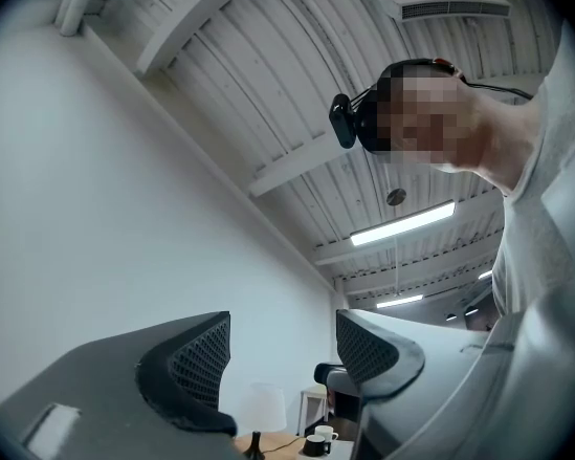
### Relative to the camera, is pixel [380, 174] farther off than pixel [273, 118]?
yes

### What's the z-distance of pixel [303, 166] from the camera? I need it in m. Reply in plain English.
Pixel [303, 166] appears at a camera distance of 1.39 m.

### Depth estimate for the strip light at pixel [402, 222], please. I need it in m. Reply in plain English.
Relative to the camera, the strip light at pixel [402, 222] sits at a depth of 1.40 m.

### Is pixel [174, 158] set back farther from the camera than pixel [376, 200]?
no

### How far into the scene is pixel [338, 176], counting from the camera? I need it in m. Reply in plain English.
The distance between the lens and pixel [338, 176] is 1.75 m.

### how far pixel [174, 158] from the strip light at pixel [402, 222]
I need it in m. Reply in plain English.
The distance separating pixel [174, 158] and the strip light at pixel [402, 222] is roughly 2.25 m.

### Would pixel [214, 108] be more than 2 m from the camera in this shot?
no

